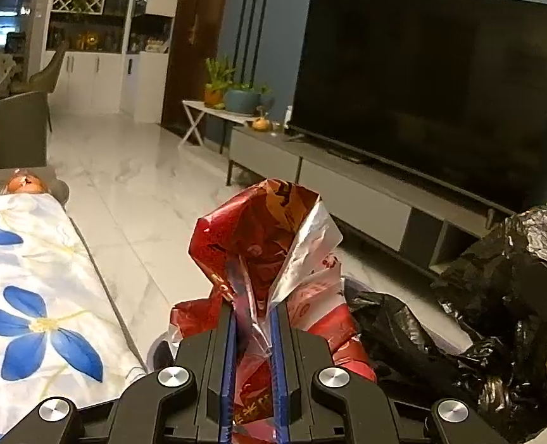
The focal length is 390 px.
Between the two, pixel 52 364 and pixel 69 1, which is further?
pixel 69 1

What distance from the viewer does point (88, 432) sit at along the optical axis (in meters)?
0.065

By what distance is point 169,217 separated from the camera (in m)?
1.881

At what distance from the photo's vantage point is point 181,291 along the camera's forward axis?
132.0cm

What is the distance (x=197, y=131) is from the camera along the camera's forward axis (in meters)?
3.289

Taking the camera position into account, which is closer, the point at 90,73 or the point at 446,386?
the point at 446,386

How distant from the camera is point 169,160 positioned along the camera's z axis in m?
2.855

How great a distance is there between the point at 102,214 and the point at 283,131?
47.48 inches

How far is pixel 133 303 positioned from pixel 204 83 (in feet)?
9.130

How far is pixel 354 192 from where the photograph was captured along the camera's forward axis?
5.279ft

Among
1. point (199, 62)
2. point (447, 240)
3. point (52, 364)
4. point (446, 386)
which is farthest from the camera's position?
point (199, 62)

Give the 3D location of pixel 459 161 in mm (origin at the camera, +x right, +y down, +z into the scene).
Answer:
(783, -248, 1475)

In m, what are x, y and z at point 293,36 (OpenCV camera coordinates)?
(0.146, -1.257, 2.405)

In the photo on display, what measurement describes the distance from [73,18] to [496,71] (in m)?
4.521

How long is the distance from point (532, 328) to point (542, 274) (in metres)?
0.024

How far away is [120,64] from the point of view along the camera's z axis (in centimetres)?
420.9

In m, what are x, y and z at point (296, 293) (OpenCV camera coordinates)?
(0.007, 0.022, 0.118)

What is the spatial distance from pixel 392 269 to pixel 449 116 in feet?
2.365

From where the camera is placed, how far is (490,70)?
129.2 cm

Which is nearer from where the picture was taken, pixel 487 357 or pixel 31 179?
pixel 487 357

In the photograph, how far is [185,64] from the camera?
378.9cm

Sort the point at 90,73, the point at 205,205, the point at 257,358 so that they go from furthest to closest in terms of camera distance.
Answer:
the point at 90,73 → the point at 205,205 → the point at 257,358

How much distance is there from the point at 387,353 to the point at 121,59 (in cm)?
493.3
